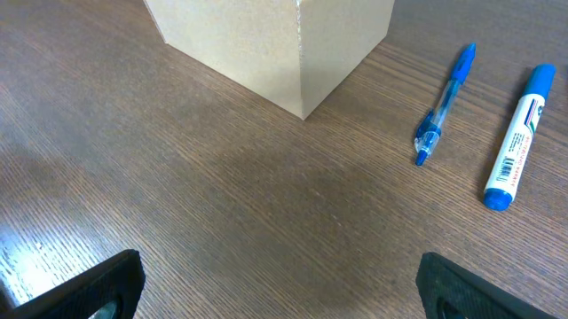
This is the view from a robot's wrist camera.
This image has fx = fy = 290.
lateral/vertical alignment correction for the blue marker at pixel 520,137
Right: 163 millimetres, up: 3 millimetres.
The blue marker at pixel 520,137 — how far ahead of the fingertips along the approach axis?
113 millimetres.
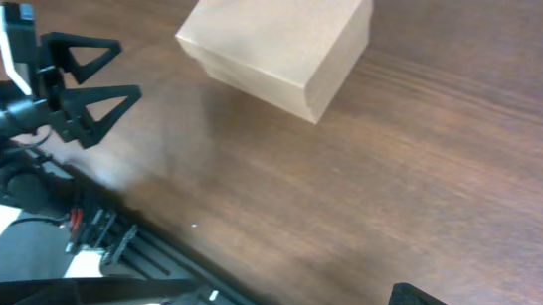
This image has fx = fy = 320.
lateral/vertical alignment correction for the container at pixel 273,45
Right: 41 millimetres, up: 57 millimetres.
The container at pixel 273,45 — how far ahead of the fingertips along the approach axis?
320 millimetres.
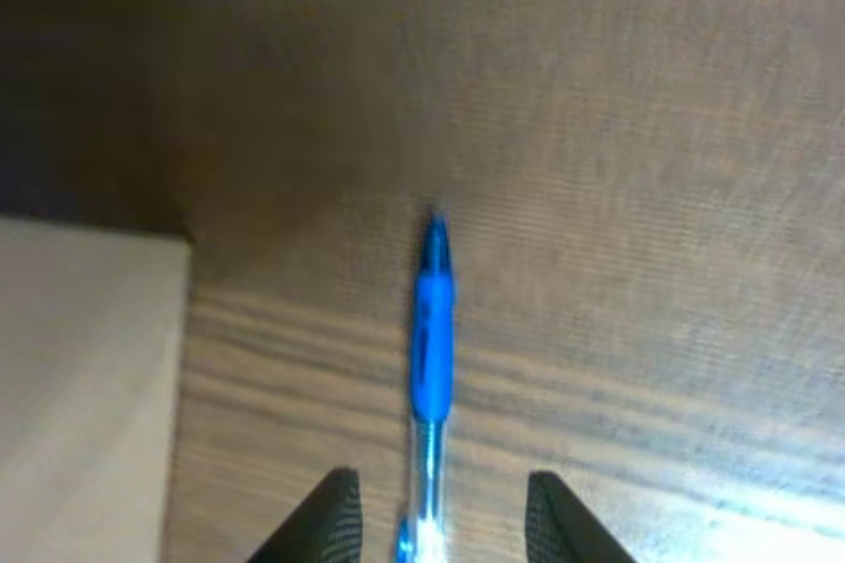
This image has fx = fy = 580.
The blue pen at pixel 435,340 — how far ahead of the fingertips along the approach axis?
67 millimetres.
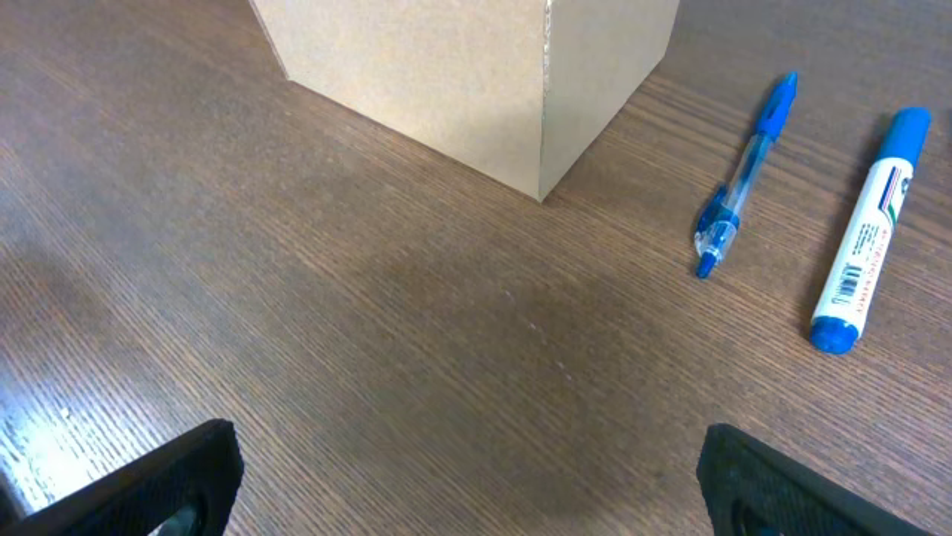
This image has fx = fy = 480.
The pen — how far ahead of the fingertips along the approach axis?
156 millimetres.
